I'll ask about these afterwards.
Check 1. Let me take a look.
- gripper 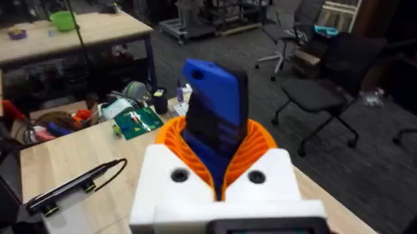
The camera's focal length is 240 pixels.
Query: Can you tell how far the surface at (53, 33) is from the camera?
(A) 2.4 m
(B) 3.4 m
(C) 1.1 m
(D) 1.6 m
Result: A
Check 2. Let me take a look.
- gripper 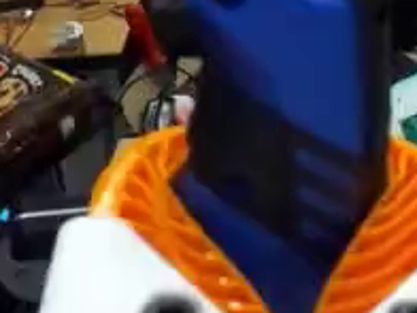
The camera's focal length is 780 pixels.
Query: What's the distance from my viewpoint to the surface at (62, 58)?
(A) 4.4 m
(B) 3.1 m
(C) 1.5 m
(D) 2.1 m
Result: C
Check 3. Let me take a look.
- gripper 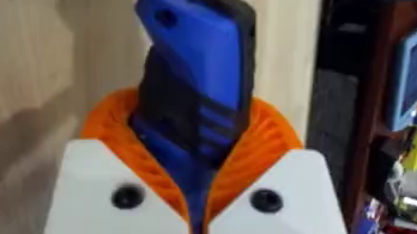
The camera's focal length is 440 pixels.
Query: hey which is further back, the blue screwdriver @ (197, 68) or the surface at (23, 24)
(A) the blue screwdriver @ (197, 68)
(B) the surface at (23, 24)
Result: B
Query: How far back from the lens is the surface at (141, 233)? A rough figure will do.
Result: 0.1 m.
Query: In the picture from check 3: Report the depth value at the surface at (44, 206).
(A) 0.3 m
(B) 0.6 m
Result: A
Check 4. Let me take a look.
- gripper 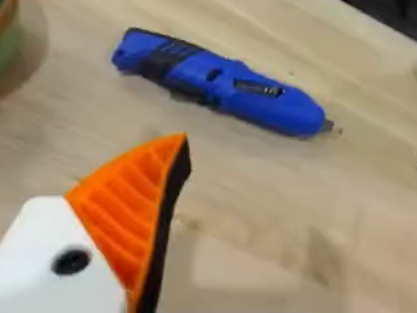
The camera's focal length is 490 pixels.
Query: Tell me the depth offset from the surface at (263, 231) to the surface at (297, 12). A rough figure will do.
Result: 0.1 m.
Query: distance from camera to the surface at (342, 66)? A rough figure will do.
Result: 0.6 m.
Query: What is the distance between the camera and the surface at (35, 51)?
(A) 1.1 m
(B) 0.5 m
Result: B
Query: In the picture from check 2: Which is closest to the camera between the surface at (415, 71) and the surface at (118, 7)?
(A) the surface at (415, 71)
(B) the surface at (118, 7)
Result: A
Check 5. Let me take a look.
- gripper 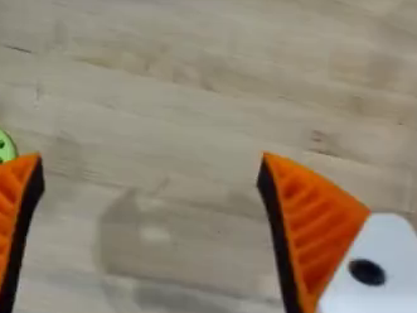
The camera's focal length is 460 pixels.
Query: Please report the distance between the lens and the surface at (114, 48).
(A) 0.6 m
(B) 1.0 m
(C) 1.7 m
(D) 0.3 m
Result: A
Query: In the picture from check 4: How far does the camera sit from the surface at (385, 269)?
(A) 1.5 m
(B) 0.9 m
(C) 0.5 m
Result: C
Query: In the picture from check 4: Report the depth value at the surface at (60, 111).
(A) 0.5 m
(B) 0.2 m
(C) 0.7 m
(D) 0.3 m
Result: A
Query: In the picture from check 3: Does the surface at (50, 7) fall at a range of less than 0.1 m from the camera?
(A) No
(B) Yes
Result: A
